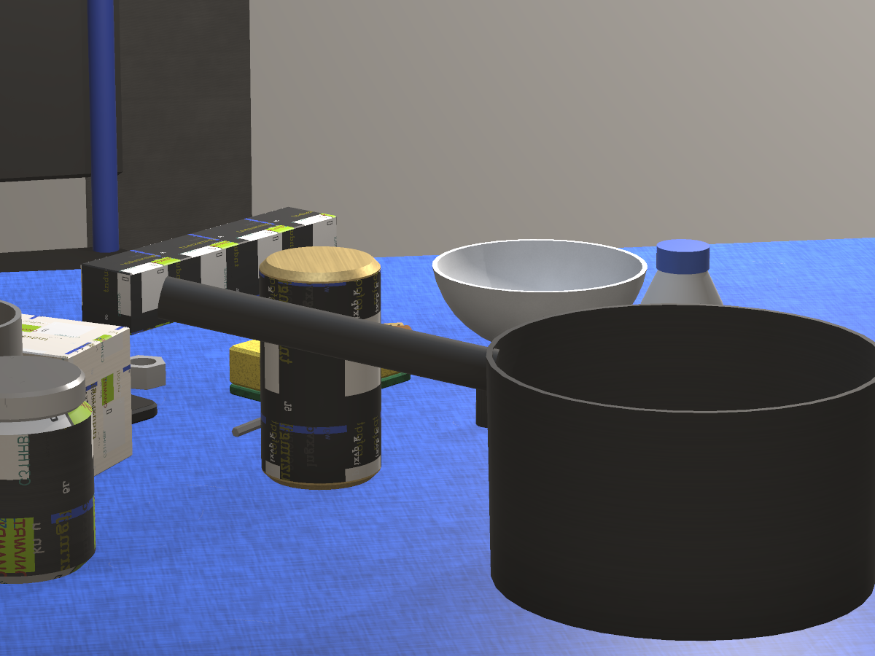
<question>I want to know how far the pot @ column 639, row 477 is from the box @ column 197, row 259. In metres, please.</question>
<answer>0.64 meters</answer>
<question>I want to know how far the can @ column 316, row 390 is from pixel column 242, row 243. In metres, please.</question>
<answer>0.41 meters</answer>
<question>I want to know how far pixel column 804, row 557 is from the bowl @ column 534, row 272. In metres, please.</question>
<answer>0.59 meters</answer>
<question>I want to know how far pixel column 316, row 383 is from pixel column 6, row 188. In metres, please.</question>
<answer>3.52 meters</answer>
<question>I want to know how far pixel column 19, row 333 is from pixel column 620, row 285. In metres, please.</question>
<answer>0.46 meters</answer>
<question>Is the box @ column 197, row 259 set back farther from the camera than pixel column 804, row 557? Reply YES or NO.</question>
<answer>YES</answer>
<question>Is pixel column 620, row 285 at a shallower depth than pixel column 19, row 333? Reply YES or NO.</question>
<answer>NO</answer>
<question>Which has the lower depth value, the can @ column 316, row 390 or the bowl @ column 534, row 272?</question>
<answer>the can</answer>
